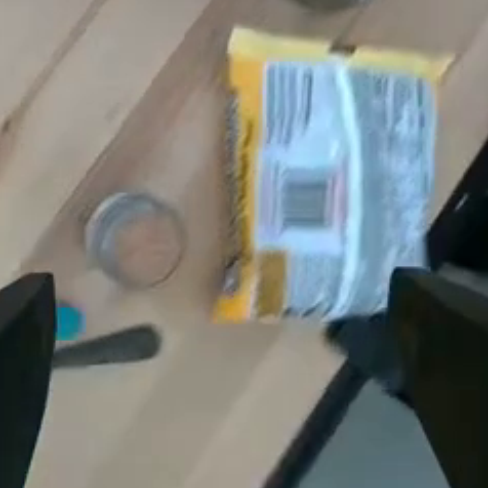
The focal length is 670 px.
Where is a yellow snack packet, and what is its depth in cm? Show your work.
Position in the image: (331, 107)
Endpoints: (306, 317), (339, 50)
Apparent size = sqrt((339 - 306)^2 + (317 - 50)^2) = 269 px
Physical size: about 13.4 cm
Depth = focal length * physical size / apparent size = 670 * 13.4 / 269 = 33.4 cm
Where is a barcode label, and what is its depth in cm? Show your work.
Position in the image: (286, 97)
Endpoints: (288, 62), (288, 144)
Apparent size = 144 - 62 = 82 px
Physical size: about 4.1 cm
Depth = focal length * physical size / apparent size = 670 * 4.1 / 82 = 33.5 cm
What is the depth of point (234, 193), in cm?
33.6
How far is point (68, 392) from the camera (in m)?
0.33
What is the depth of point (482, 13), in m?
0.39
